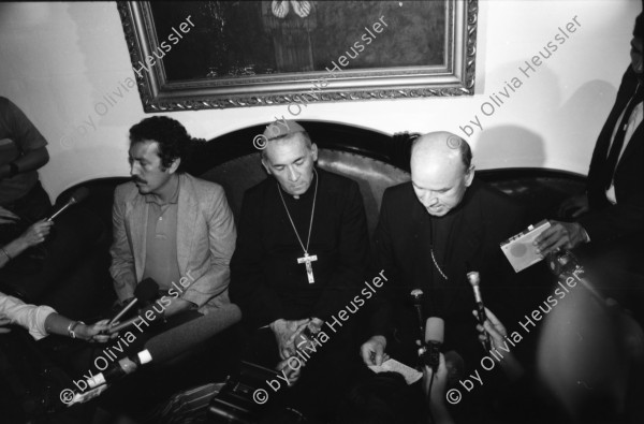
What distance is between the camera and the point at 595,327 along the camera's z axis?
6.89 feet

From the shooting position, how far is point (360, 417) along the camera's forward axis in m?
1.65

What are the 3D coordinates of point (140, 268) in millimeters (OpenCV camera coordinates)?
(-1326, 414, 2967)

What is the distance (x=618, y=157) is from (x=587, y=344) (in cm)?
114

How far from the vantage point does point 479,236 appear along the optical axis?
2498 millimetres

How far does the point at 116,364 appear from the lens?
2.07 m

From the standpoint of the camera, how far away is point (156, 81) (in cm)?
319

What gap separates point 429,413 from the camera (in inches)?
71.7

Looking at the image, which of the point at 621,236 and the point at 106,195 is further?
the point at 106,195

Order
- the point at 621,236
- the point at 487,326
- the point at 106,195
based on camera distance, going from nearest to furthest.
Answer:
the point at 487,326 < the point at 621,236 < the point at 106,195

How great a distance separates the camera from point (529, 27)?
279 cm

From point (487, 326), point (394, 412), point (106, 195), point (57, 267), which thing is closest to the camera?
point (394, 412)

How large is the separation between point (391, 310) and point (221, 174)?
1685 millimetres

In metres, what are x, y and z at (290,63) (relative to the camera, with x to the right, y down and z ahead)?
(-0.24, -1.11, 3.04)

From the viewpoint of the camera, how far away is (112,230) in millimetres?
3463

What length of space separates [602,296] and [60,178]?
4284 millimetres

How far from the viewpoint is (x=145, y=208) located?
2.95 meters

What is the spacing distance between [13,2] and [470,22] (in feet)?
11.1

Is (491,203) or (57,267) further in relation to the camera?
(57,267)

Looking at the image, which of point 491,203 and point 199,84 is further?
point 199,84

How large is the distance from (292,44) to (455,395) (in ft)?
8.18

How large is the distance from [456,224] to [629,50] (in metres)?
1.75

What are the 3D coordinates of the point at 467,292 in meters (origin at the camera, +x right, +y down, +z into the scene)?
(0.93, 0.51, 2.60)
